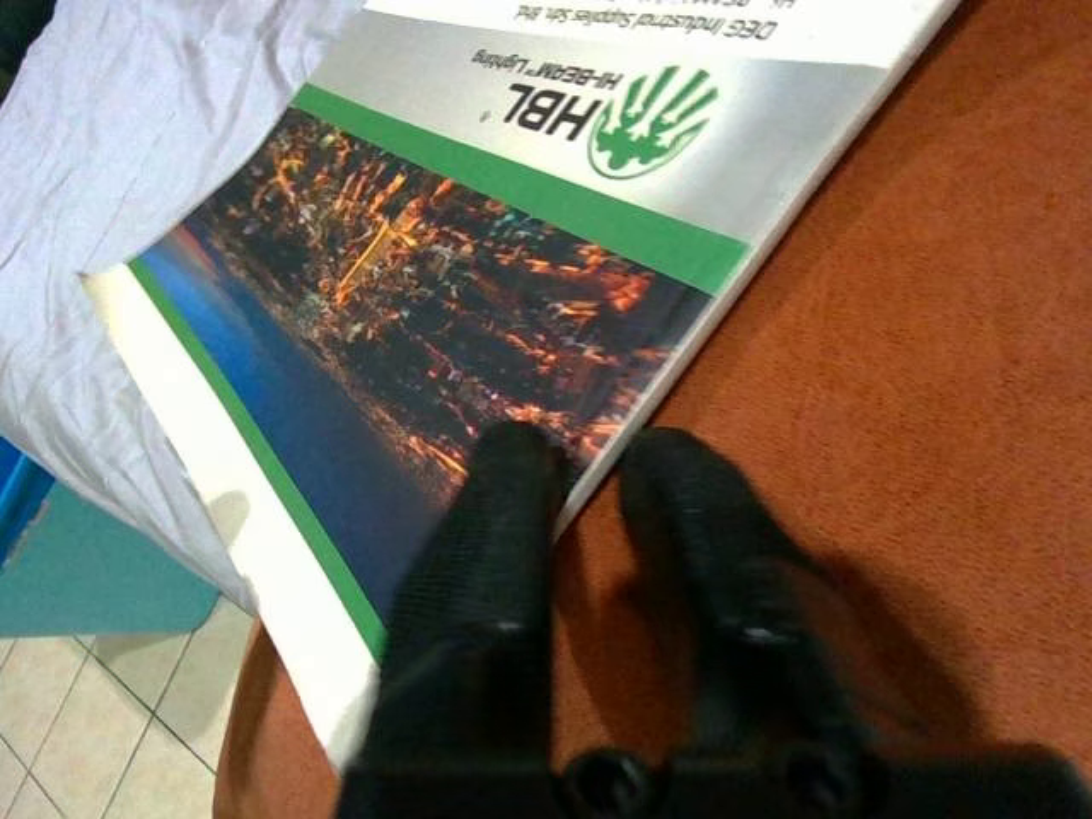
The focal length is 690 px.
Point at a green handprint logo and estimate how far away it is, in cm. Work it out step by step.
Location: (642, 128)
Opposite edges: (597, 171), (705, 72)
Apparent size = sqrt((705 - 597)**2 + (171 - 72)**2) = 147 px
True size ~ 2.6 cm
Distance from the camera = focal length * true size / apparent size = 690 * 2.6 / 147 = 12.2 cm
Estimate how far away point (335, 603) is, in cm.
12.5
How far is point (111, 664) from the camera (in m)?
0.998
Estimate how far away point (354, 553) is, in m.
0.128
